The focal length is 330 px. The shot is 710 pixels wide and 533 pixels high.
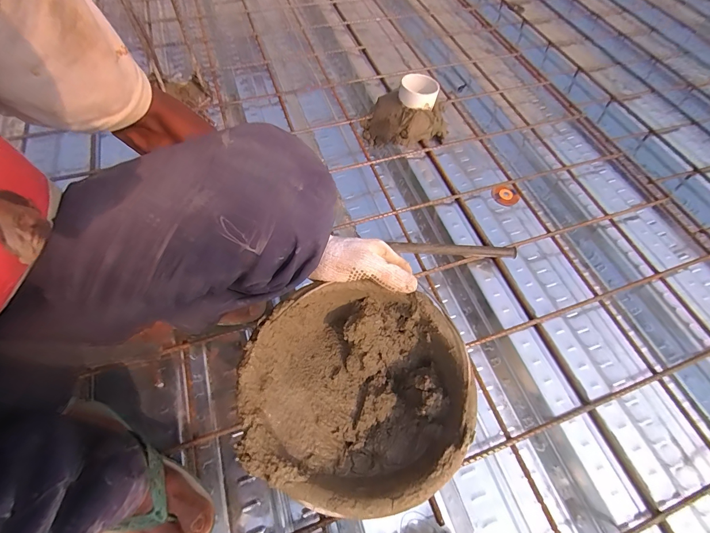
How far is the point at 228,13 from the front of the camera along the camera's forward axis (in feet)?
3.533

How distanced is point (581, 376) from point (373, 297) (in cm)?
39.9

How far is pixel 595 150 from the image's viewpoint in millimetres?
862

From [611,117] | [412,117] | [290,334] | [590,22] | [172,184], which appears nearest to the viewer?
[172,184]

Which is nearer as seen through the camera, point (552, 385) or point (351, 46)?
point (552, 385)

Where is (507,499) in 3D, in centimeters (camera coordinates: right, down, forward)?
(23.0, 35.1, 50.5)

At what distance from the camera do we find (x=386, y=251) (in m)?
0.417

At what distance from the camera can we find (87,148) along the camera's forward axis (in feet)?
2.602

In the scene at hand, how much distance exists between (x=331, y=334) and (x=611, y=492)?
0.454 meters

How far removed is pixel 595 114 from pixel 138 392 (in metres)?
1.255

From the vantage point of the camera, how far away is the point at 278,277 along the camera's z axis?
0.921 ft

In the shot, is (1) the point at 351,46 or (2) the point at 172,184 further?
(1) the point at 351,46

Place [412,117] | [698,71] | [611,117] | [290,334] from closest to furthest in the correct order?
[290,334] → [412,117] → [611,117] → [698,71]

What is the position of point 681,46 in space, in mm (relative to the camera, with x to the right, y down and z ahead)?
(1024, -690, 1049)

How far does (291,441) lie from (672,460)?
0.622 m

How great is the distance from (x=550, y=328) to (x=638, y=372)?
0.614ft

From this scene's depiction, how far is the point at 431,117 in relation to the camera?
78.3 centimetres

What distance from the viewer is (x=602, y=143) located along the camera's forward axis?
2.787 ft

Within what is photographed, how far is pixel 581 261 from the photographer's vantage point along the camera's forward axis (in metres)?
0.711

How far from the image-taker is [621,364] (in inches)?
24.15

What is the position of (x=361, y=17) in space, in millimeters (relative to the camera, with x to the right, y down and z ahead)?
(21, -864, 1161)

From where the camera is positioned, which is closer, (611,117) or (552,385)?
(552,385)

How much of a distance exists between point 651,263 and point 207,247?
2.664 feet
